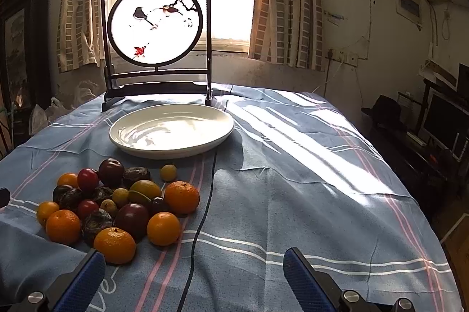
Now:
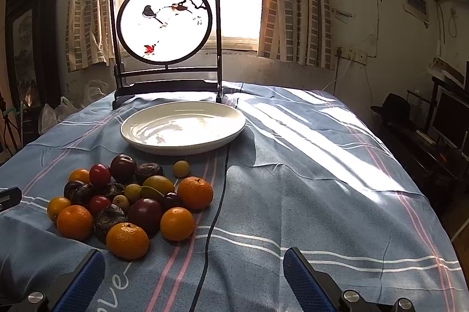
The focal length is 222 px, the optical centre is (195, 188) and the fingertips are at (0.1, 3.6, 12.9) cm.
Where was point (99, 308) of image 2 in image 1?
out of view
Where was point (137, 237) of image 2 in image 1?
[124, 242]
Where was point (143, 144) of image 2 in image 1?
[130, 148]
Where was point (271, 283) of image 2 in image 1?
[256, 288]
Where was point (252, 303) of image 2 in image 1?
[237, 307]
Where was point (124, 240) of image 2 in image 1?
[111, 245]
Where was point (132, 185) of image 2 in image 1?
[120, 189]
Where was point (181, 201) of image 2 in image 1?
[168, 205]
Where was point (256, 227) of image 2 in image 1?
[242, 231]
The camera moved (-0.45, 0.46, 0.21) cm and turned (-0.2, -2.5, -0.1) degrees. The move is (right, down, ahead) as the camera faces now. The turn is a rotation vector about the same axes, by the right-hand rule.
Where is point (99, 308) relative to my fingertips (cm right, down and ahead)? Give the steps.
Same point in image 1: out of view, so can't triangulate
Estimated depth ≈ 16.0 cm
Right of the camera ≈ -8.4 cm
Down from the camera ≈ 10.5 cm
From the fingertips = (right, down, depth) - fingertips = (-8.4, 10.5, 16.0) - (0.1, 3.6, 12.9) = (-8.5, 6.9, 3.1) cm
Between the fingers? no
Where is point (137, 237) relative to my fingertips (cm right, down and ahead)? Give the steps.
Same point in image 1: (124, 242)
Lens distortion: small
With the camera's turn undone = (124, 242) rotated by (0.2, 2.5, 0.1) degrees = (134, 240)
Shift in x = 134 - 137 = -3 px, too small to triangulate
Estimated depth ≈ 20.3 cm
Right of the camera ≈ -5.5 cm
Down from the camera ≈ 4.7 cm
From the fingertips = (right, down, depth) - fingertips = (-5.5, 4.7, 20.3) - (0.1, 3.6, 12.9) = (-5.6, 1.1, 7.4) cm
Between the fingers? no
